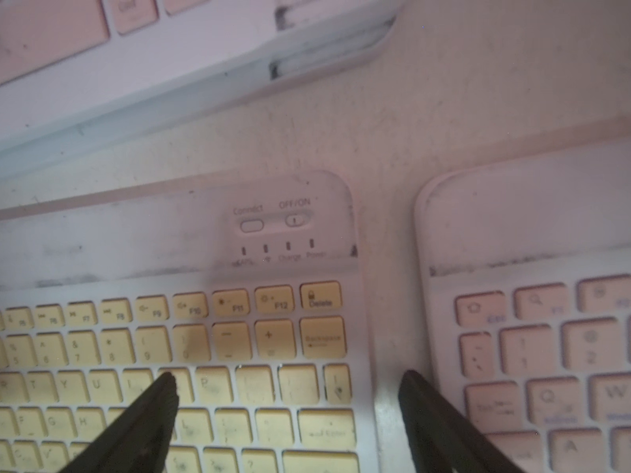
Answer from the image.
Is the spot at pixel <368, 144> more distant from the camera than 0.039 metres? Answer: Yes
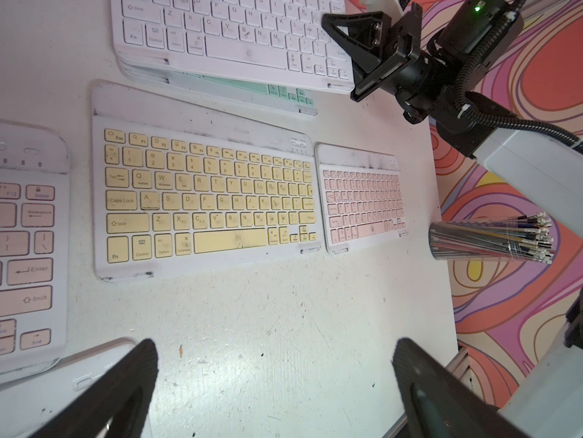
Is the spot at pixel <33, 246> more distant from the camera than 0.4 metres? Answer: No
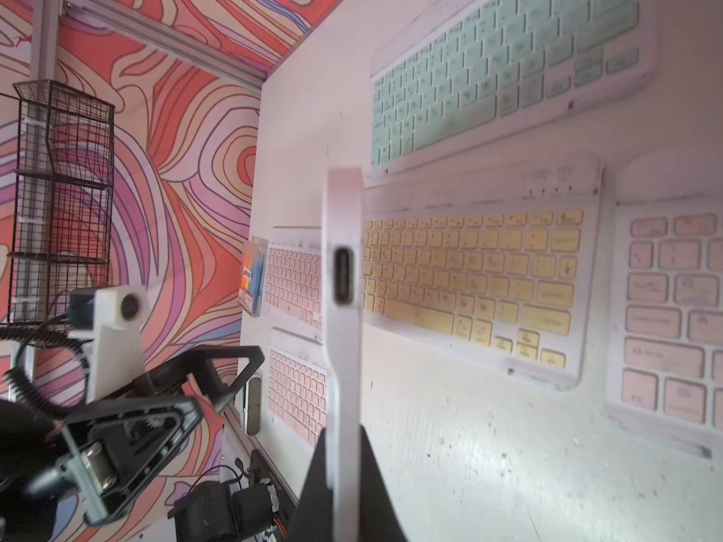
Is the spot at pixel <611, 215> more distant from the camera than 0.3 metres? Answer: No
